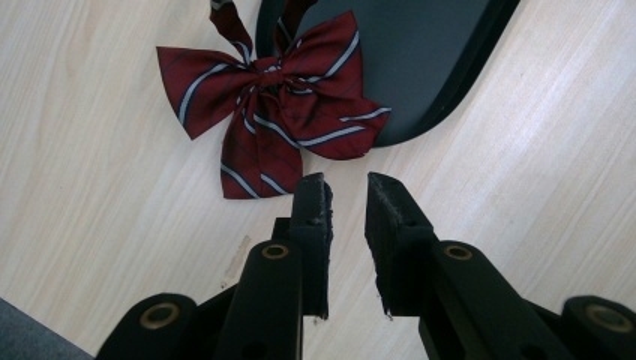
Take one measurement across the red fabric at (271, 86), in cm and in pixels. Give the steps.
Actual size ≈ 12.7 cm
Opposite edges: (186, 131), (359, 41)
Apparent size = √((359 - 186)² + (131 - 41)²) = 195 px
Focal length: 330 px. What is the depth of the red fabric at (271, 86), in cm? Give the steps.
Distance = focal length · actual size / apparent size = 330 · 12.7 / 195 = 21.5 cm
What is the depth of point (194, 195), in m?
0.264
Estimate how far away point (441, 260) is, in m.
0.069
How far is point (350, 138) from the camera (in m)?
0.217
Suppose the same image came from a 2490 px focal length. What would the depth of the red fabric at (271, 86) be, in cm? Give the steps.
Distance = focal length · actual size / apparent size = 2490 · 12.7 / 195 = 162.2 cm
